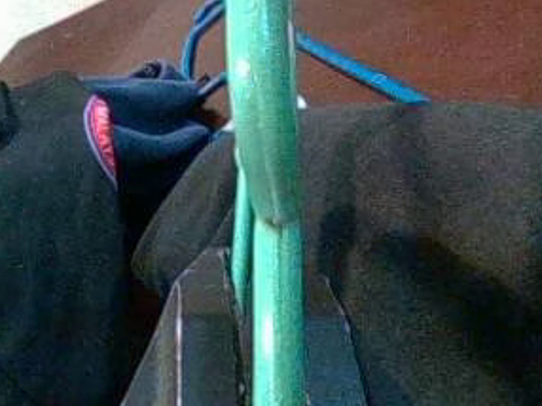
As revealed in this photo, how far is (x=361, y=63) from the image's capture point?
348 mm

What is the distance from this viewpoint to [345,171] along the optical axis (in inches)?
6.23

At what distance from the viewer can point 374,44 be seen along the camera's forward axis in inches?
14.03

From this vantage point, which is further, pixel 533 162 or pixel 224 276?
pixel 533 162

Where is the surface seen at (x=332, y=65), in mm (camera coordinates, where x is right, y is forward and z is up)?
(28, 360, 64)

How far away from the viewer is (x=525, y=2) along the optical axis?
310mm

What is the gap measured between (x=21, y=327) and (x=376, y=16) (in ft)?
0.769

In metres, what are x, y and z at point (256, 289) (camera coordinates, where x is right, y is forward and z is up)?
(-0.001, 0.073, -0.008)

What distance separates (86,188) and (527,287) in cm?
15.7

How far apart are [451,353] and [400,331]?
1.0 centimetres

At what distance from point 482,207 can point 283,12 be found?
79mm

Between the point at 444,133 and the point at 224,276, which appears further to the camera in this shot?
the point at 444,133

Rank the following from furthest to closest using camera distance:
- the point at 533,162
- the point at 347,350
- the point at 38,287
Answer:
the point at 38,287, the point at 533,162, the point at 347,350

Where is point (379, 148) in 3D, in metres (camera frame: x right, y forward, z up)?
(0.021, 0.154, 0.011)

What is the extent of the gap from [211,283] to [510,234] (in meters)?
0.060

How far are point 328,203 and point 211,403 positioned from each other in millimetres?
88

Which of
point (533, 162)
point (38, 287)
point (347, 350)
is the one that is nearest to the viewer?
point (347, 350)

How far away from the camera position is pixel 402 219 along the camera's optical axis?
14.6cm

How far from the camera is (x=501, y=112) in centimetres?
14.3

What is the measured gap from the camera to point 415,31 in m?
0.345

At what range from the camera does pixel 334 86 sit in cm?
34.9

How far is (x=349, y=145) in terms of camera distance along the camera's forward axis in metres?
0.160
